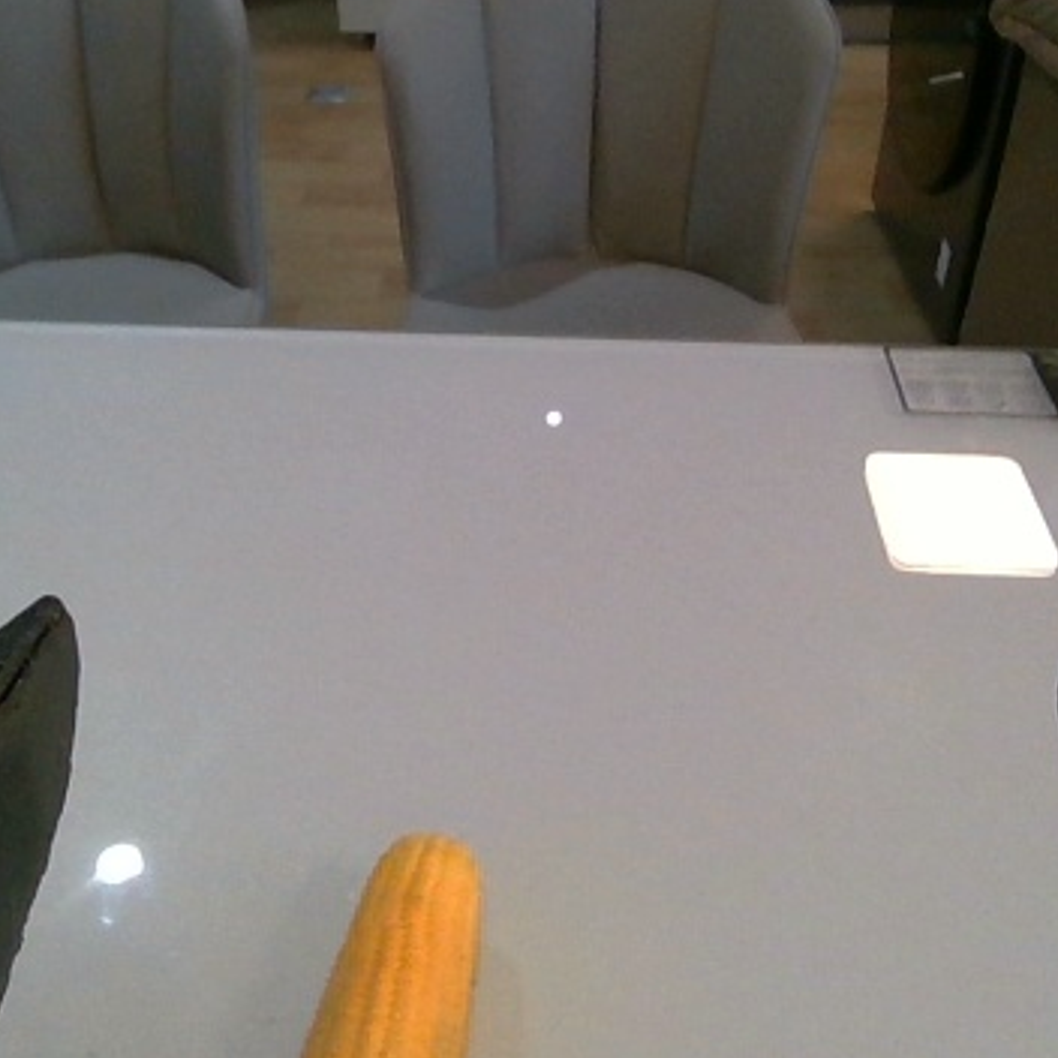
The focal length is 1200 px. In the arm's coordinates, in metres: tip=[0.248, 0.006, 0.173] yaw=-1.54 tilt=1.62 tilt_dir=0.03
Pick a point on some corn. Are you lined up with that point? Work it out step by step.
Corn: at (401, 981)
Where the gripper would land if lowered vertically: below the image
Error right in the image ~ -0.038 m
Error up in the image ~ 0.164 m
Image right, in the arm's axes = (cos(yaw), sin(yaw)) = (cos(-1.54), sin(-1.54)) = (0.031, -1.000)
Image up, in the arm's axes = (-sin(yaw), cos(yaw)) = (1.000, 0.031)
Move = error right * image right + error up * image up = -0.038 * (0.031, -1.000) + 0.164 * (1.000, 0.031) = (0.163, 0.043) m
New position = tip + move = (0.248, 0.006) + (0.163, 0.043) = (0.411, 0.049) m
Distance to move = sqrt(0.163**2 + 0.043**2) = 0.169 m
Lined up (within 0.02 m)? 0.169 >= 0.02, so no
